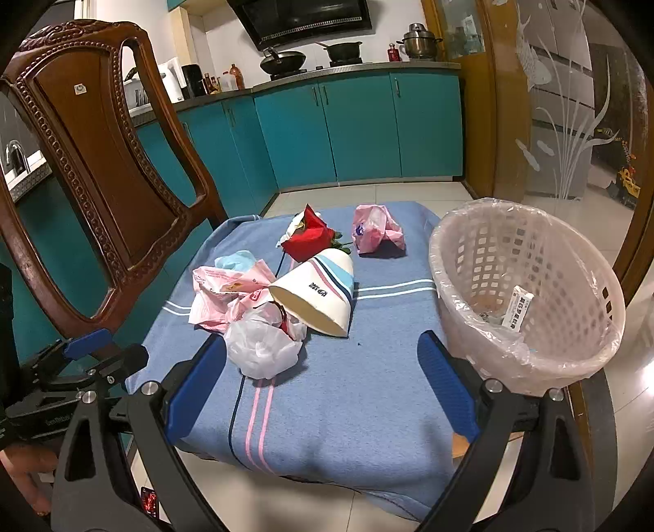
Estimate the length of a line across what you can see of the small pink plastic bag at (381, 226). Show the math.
Actual size ≈ 6.5 cm
Edges: (351, 230), (399, 225)
Size in the image = √((399 - 351)² + (230 - 225)²) = 48 px
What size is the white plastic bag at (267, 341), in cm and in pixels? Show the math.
Actual size ≈ 6.7 cm
Edges: (245, 312), (288, 368)
Size in the image = √((288 - 245)² + (368 - 312)²) = 71 px
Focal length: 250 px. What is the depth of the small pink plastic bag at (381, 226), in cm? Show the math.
Distance from the camera = focal length × actual size / size in the image = 250 × 6.5 / 48 = 33.9 cm
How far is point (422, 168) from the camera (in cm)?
140.8
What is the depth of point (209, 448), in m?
0.190
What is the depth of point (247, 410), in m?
0.209
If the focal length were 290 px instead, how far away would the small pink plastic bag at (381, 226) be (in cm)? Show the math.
Distance from the camera = focal length × actual size / size in the image = 290 × 6.5 / 48 = 39.3 cm
